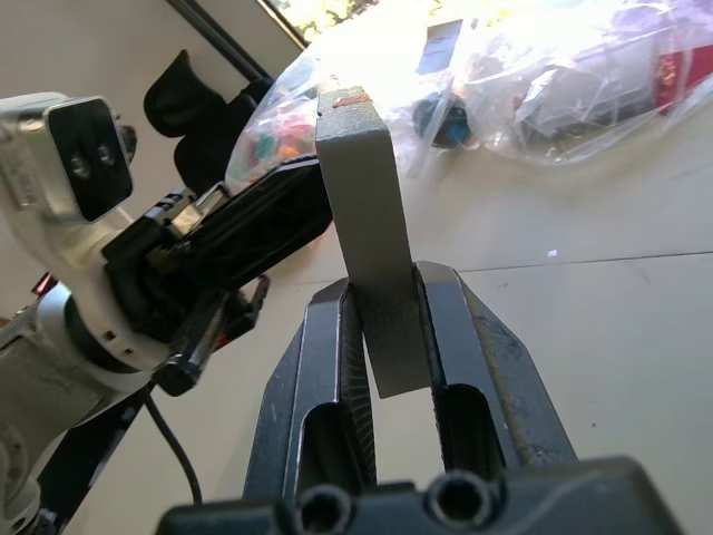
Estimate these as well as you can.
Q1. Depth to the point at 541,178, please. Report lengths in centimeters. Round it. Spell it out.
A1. thirty-two centimetres

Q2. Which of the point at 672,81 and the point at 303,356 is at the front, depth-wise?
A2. the point at 303,356

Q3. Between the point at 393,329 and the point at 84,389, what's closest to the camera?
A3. the point at 393,329

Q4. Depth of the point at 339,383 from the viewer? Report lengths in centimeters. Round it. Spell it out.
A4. seven centimetres

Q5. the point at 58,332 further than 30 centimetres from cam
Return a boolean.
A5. false

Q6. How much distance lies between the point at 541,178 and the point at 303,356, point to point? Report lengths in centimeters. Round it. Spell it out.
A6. thirty centimetres

